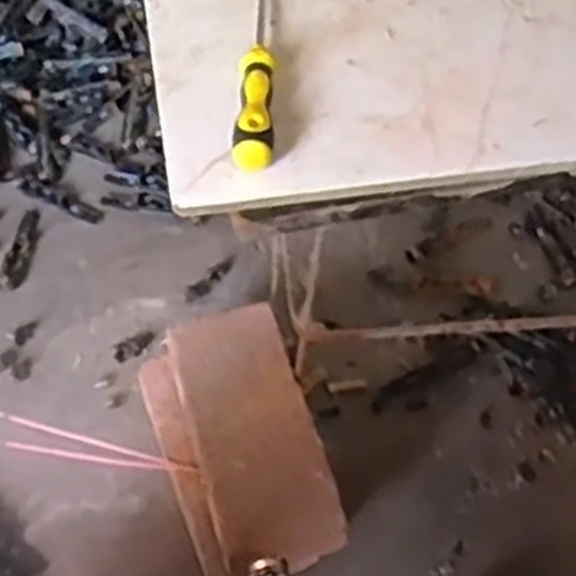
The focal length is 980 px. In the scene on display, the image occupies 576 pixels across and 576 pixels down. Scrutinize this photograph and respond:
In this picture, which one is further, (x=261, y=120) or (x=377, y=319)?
(x=377, y=319)

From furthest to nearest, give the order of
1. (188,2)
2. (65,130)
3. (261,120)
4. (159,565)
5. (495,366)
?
(65,130) → (495,366) → (159,565) → (188,2) → (261,120)

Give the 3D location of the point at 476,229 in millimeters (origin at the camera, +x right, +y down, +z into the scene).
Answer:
(194, -61, 1030)

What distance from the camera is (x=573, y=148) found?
54.3 centimetres

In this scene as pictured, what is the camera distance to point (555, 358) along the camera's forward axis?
94.8 cm

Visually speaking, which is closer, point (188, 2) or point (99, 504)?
point (188, 2)

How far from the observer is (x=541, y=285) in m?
1.002

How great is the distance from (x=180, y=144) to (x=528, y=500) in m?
0.530

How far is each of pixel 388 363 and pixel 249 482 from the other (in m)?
0.229

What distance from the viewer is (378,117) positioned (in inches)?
21.36

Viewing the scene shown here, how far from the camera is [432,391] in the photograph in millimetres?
939

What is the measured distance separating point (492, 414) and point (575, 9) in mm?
447

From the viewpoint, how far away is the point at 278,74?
547 mm

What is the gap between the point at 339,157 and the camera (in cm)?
52.9

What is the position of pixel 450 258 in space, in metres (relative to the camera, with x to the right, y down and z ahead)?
(0.164, -0.030, 1.011)

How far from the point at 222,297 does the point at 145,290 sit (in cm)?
8.0

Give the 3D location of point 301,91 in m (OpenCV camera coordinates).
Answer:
(0.008, -0.109, 0.547)

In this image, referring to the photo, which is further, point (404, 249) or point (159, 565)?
point (404, 249)

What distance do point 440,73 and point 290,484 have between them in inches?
14.75

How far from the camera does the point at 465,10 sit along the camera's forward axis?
0.590 meters

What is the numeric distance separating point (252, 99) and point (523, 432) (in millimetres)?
523

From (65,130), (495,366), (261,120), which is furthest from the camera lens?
(65,130)

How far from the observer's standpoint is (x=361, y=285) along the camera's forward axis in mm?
1009
